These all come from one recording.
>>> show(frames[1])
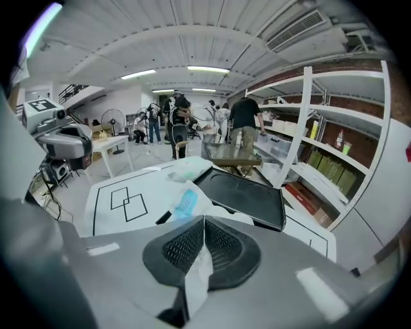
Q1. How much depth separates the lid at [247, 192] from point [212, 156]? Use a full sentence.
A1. The depth gap between the lid at [247, 192] and the farther point [212, 156] is 77 centimeters.

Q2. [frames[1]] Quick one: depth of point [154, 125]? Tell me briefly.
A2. Looking through the camera, point [154, 125] is about 327 centimeters away.

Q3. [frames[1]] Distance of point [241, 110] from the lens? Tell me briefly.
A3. The z-distance from the camera to point [241, 110] is 152 centimeters.

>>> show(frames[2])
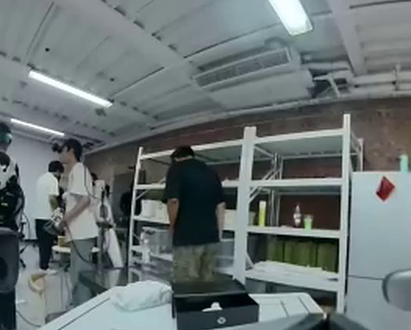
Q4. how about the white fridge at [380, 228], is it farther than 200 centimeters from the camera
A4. No.

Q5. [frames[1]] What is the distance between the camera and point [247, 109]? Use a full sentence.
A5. The distance from the camera to point [247, 109] comes out to 148 centimeters.

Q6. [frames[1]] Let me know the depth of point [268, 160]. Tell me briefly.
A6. Along the camera's viewing axis, point [268, 160] is 173 centimeters out.

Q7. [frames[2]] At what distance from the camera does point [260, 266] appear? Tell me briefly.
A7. The image puts point [260, 266] at a depth of 206 centimeters.

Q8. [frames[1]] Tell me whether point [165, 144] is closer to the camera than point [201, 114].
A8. No.

